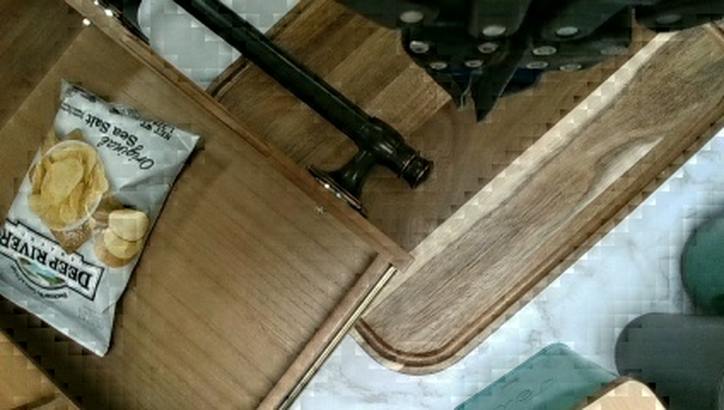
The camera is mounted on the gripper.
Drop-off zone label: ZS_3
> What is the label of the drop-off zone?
The drop-off zone is labelled ZS_3.
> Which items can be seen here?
A bag of chips, a wooden drawer with a dark handle, a wooden board, a black gripper, and some green and dark grey objects are in view.
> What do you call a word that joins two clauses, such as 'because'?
It is called a conjunction.
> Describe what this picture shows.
A robot's wrist camera looks down at an open wooden drawer holding a bag of chips, with a wooden board on a marble-patterned surface below.
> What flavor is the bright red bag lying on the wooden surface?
The bag is silvery white, not red, and reads Original Sea Salt.
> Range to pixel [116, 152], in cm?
about 39.1 cm
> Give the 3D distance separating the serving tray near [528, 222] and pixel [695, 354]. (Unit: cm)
about 14.8 cm
